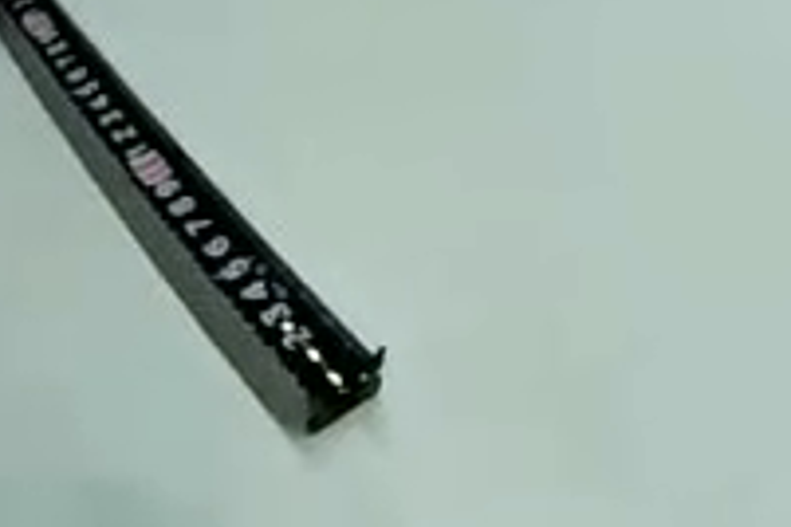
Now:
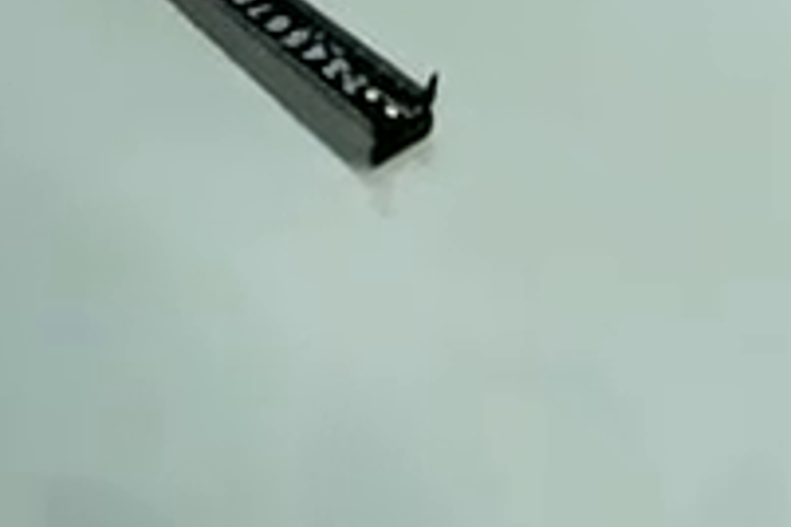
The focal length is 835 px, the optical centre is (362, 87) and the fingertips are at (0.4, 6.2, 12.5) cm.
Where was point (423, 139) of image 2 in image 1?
[369, 401]
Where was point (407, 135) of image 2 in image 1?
[350, 399]
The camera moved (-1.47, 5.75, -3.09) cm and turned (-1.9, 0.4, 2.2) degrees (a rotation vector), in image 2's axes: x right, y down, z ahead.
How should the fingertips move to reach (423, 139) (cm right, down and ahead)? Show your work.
In image 1: (369, 401)
Lens distortion: small
Without the rotation = (369, 401) rotated by (1.9, -0.4, -2.2) degrees = (375, 369)
Parallax in y = 369 - 139 = 230 px
Pixels from centre = 369 - 87 = 282 px
Depth = (focal length * move down - pixels from centre * move ahead) / parallax = (835 * 5.75 - 282 * (-3.09)) / 230 = (4801.25 - (-871.38)) / 230 = 5672.63 / 230 = 24.7 cm
Right of the camera = (x - centre x) * depth / focal length = (423 - 362) * 24.7 / 835 = 1.8 cm
Down from the camera = (y - centre y) * depth / focal length = (139 - 87) * 24.7 / 835 = 1.5 cm
From the fingertips = (right, down, depth) - fingertips = (1.8, 1.5, 24.7) - (0.4, 6.2, 12.5) = (1.4, -4.7, 12.2) cm
Is that point where the fingertips would close? no
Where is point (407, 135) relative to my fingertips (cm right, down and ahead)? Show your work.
In image 1: (350, 399)
Lens distortion: small
Without the rotation = (350, 399) rotated by (1.9, -0.4, -2.2) degrees = (356, 368)
Parallax in y = 368 - 135 = 233 px
Pixels from centre = 368 - 87 = 281 px
Depth = (focal length * move down - pixels from centre * move ahead) / parallax = (835 * 5.75 - 281 * (-3.09)) / 233 = (4801.25 - (-868.29)) / 233 = 5669.54 / 233 = 24.3 cm
Right of the camera = (x - centre x) * depth / focal length = (407 - 362) * 24.3 / 835 = 1.3 cm
Down from the camera = (y - centre y) * depth / focal length = (135 - 87) * 24.3 / 835 = 1.4 cm
From the fingertips = (right, down, depth) - fingertips = (1.3, 1.4, 24.3) - (0.4, 6.2, 12.5) = (0.9, -4.8, 11.8) cm
Is that point where the fingertips would close? no
